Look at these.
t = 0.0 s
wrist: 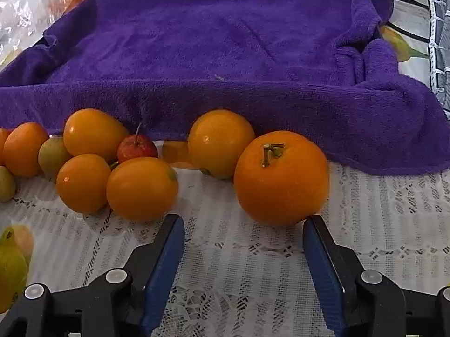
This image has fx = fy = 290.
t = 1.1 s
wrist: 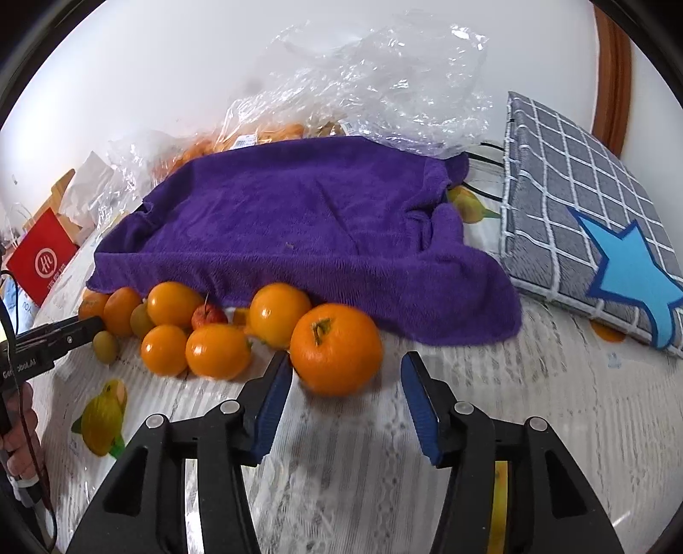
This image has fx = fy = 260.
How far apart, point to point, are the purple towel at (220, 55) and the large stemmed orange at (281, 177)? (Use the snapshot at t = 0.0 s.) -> 14.3 cm.
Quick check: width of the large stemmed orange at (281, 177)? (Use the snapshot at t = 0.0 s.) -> 4.0 cm.
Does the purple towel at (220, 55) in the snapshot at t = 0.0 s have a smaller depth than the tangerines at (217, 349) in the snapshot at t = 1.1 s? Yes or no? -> No.
